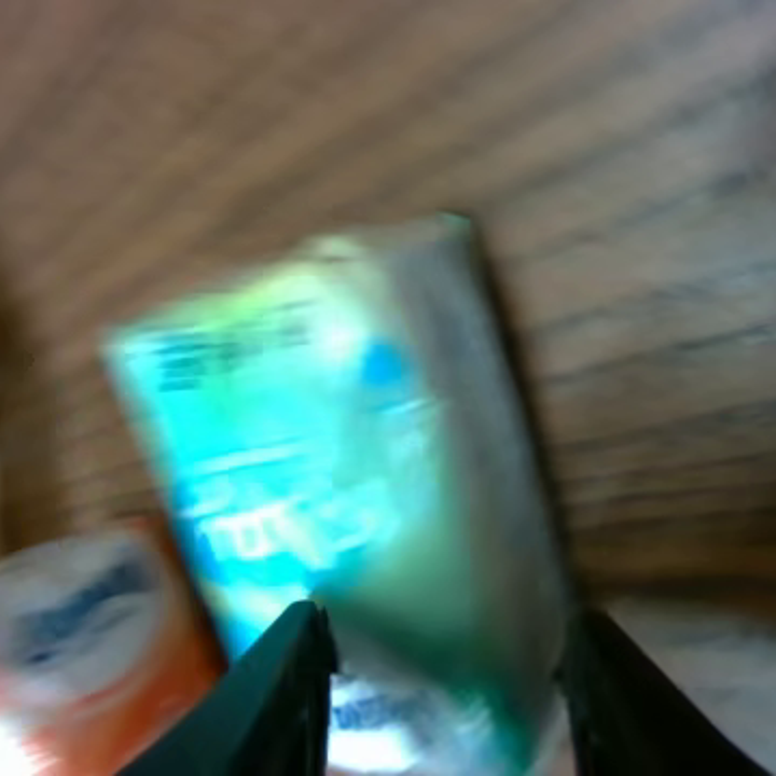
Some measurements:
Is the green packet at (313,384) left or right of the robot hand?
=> left
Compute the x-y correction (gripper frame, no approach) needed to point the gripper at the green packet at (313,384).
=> left: 0.7 inches, up: 1.4 inches
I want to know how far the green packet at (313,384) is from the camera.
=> 3.4 inches
